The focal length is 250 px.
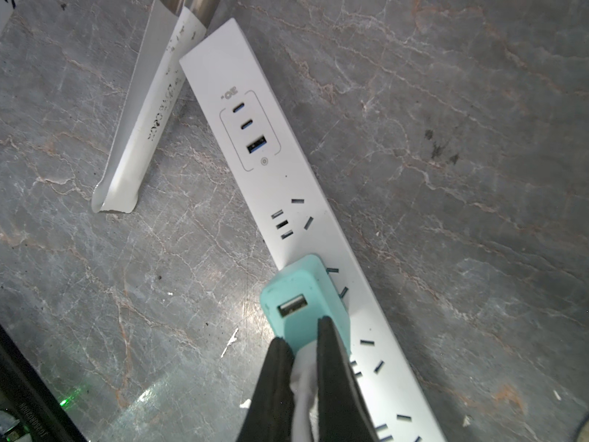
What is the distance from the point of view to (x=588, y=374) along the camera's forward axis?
14.0 centimetres

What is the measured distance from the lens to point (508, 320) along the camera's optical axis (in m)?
0.15

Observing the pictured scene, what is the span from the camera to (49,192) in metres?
0.20

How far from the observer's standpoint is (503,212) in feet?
0.48

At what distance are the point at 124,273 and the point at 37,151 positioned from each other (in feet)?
0.39

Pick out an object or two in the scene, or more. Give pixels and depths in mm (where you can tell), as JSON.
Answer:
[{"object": "teal charger", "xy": [305, 302]}, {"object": "white USB plug", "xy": [303, 368], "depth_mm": 77}, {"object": "power strip", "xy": [255, 115], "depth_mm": 142}]

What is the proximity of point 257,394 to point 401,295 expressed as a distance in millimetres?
119

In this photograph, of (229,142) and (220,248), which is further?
(220,248)

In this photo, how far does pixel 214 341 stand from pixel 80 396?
10.5 centimetres

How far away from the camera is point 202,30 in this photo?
0.549ft

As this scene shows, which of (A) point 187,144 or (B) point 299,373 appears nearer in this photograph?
(B) point 299,373

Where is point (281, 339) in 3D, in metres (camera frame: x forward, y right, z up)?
(0.085, -0.005, -0.038)

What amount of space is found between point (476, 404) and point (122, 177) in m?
0.26

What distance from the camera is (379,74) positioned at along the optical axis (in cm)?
15.7

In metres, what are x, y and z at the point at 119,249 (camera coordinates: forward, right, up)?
(0.193, -0.134, -0.020)

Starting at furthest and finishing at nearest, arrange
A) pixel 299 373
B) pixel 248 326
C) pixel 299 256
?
pixel 248 326
pixel 299 256
pixel 299 373

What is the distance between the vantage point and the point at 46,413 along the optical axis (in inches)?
7.35

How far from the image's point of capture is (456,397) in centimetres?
15.0
